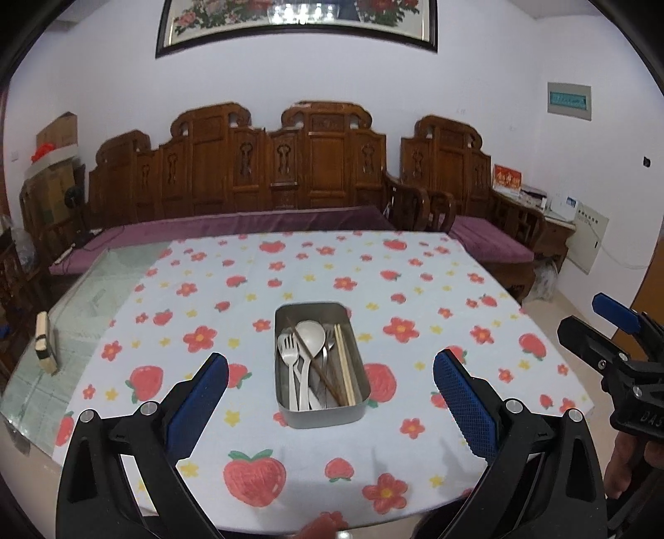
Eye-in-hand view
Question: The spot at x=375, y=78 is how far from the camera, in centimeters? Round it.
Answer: 115 cm

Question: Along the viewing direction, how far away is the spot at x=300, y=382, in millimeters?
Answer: 343 mm

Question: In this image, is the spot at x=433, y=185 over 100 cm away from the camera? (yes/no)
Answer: yes

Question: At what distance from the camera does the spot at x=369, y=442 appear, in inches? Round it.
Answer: 11 in

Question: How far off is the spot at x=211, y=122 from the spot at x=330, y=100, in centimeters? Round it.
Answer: 71 cm

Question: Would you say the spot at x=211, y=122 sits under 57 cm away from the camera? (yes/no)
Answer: no

